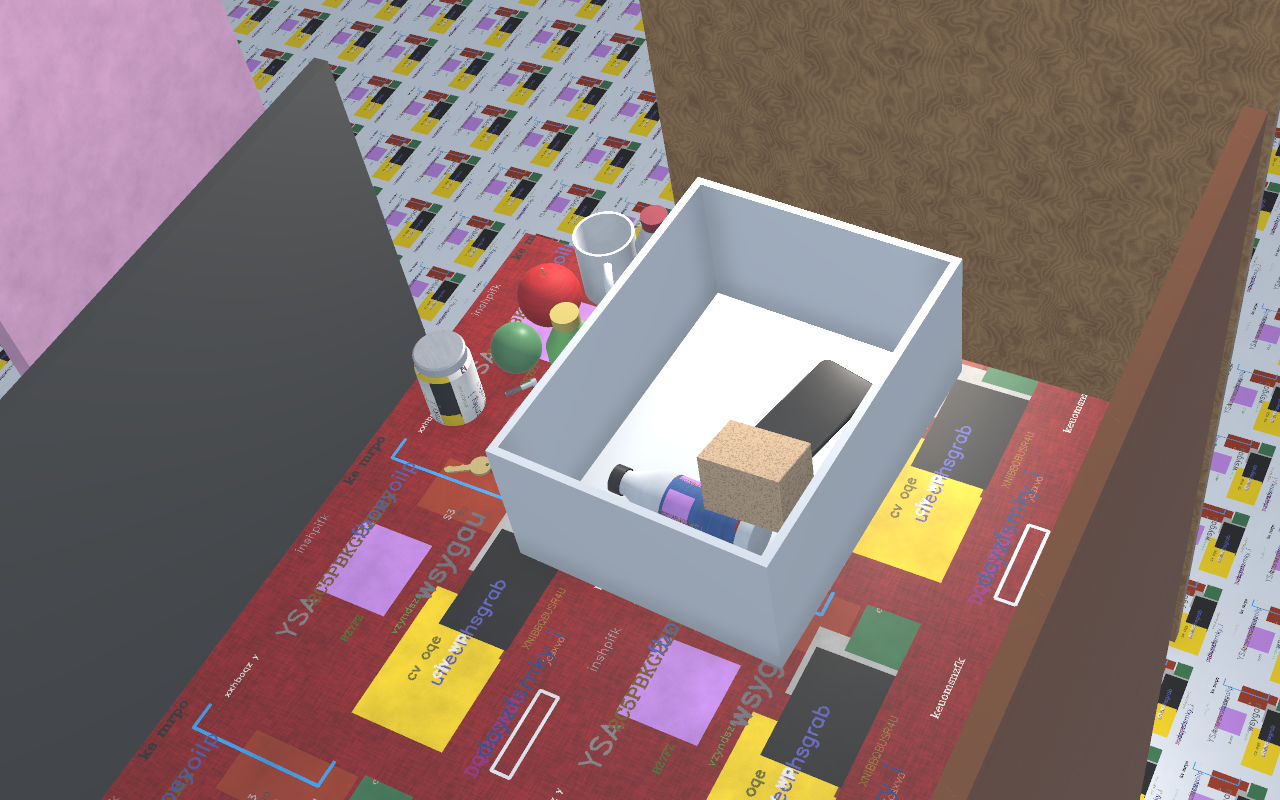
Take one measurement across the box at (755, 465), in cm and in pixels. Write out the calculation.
True span ~ 8.9 cm
Opposite edges: (738, 519), (766, 431)
Span in pixels = sqrt((766 - 738)**2 + (519 - 431)**2) = 92 px
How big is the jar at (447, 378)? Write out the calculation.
True span ~ 10.5 cm
Opposite edges: (432, 332), (463, 423)
Span in pixels = sqrt((463 - 432)**2 + (423 - 332)**2) = 96 px
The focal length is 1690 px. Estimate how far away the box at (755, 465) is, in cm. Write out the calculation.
Depth = focal length * true span / span in pixels = 1690 * 8.9 / 92 = 163.5 cm
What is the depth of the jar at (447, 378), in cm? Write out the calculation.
Depth = focal length * true span / span in pixels = 1690 * 10.5 / 96 = 184.8 cm
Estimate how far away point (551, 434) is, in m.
1.66
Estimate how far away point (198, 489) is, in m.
1.98
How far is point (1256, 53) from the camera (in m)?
1.73
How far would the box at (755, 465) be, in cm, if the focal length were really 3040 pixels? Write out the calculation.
Depth = focal length * true span / span in pixels = 3040 * 8.9 / 92 = 294.1 cm
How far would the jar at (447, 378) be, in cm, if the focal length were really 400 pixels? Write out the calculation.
Depth = focal length * true span / span in pixels = 400 * 10.5 / 96 = 43.8 cm
